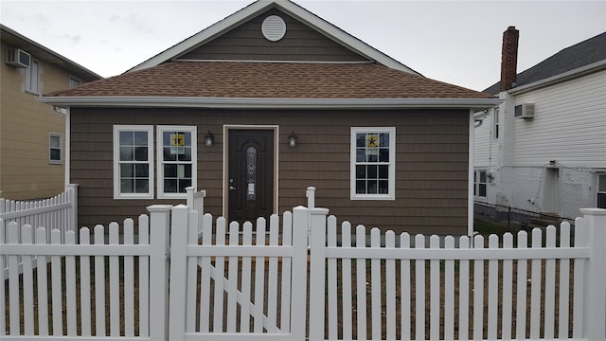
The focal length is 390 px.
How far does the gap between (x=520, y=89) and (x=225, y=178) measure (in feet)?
39.4

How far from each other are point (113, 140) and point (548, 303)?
748 centimetres

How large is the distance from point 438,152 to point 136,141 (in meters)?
5.99

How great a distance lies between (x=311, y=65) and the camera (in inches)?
369

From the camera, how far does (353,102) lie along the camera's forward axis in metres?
7.47

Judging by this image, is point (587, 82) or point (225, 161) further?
point (587, 82)

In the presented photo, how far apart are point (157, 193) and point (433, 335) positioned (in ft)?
20.3

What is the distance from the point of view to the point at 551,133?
43.6 feet

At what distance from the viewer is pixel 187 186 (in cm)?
787

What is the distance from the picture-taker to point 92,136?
7723 millimetres

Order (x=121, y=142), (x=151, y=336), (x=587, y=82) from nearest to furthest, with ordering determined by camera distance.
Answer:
1. (x=151, y=336)
2. (x=121, y=142)
3. (x=587, y=82)

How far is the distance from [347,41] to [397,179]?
11.9ft

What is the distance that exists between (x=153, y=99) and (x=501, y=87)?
13420 millimetres

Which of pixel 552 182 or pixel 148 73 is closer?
pixel 148 73

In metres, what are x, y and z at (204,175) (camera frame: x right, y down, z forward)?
(-1.97, 0.10, 7.85)

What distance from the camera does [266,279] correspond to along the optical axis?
5480 millimetres

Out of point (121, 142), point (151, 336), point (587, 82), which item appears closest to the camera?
point (151, 336)

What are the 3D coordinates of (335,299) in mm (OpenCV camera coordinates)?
(250, 991, 3025)

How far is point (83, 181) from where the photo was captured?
773cm

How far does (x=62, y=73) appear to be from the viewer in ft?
50.5

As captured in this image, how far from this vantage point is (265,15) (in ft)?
30.7

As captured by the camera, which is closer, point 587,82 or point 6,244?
point 6,244

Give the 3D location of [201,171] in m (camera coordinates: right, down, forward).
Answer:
(-2.02, 0.03, 7.84)
